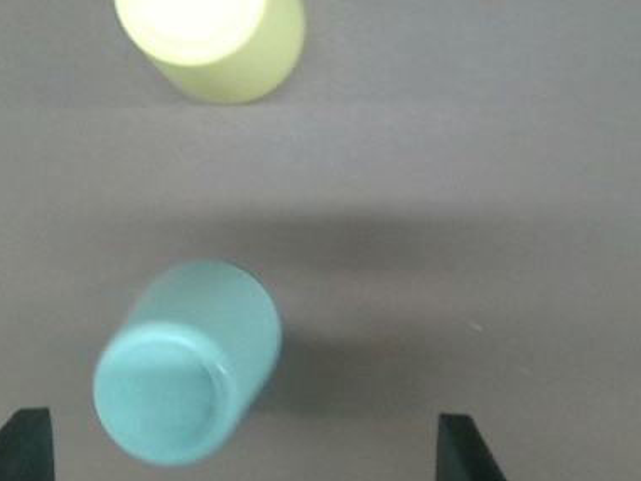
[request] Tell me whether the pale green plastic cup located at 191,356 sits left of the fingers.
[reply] Yep.
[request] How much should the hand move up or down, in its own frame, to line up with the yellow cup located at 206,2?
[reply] It's 0.119 metres up.
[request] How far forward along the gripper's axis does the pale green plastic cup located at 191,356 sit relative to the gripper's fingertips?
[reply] Estimated 0.081 metres.
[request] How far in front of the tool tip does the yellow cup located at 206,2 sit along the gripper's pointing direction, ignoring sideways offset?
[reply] The yellow cup located at 206,2: 0.084 metres.
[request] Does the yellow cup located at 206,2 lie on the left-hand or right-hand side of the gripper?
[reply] Looks like left.
